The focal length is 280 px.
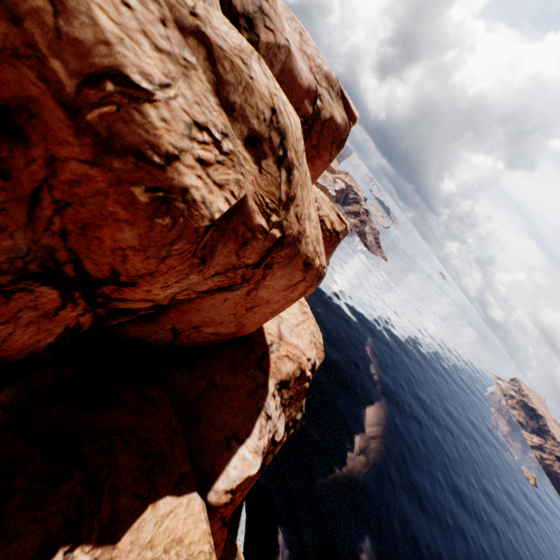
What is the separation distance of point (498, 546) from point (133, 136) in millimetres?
95856

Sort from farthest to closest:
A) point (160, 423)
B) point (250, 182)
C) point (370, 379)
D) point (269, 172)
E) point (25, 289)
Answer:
point (370, 379), point (160, 423), point (269, 172), point (250, 182), point (25, 289)

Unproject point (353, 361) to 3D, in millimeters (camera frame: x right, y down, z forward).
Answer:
(15935, 17632, 60344)

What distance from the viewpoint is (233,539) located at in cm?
2378

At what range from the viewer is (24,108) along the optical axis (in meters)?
4.94

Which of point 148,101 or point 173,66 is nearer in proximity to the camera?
point 148,101

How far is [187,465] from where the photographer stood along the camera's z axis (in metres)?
12.6

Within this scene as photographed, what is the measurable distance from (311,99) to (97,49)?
12.3 m

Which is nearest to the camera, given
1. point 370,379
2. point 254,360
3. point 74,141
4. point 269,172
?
point 74,141

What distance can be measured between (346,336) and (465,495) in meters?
43.6

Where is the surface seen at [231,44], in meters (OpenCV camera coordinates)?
(-1.45, -7.05, 8.37)

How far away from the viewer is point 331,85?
17.2 meters

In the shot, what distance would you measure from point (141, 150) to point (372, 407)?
60607mm

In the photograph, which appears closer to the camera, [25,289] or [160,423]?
[25,289]

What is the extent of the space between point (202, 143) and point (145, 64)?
182 centimetres

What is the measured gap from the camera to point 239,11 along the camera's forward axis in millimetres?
10141

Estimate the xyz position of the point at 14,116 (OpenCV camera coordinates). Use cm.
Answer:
(-468, -288, 493)

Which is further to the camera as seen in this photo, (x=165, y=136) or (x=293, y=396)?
(x=293, y=396)

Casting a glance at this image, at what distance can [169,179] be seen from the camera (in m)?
6.26

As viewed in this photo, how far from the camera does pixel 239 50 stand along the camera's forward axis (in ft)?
28.3

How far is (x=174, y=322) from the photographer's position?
13.3 meters

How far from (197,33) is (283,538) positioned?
3923cm

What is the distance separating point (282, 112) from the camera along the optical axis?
10078mm
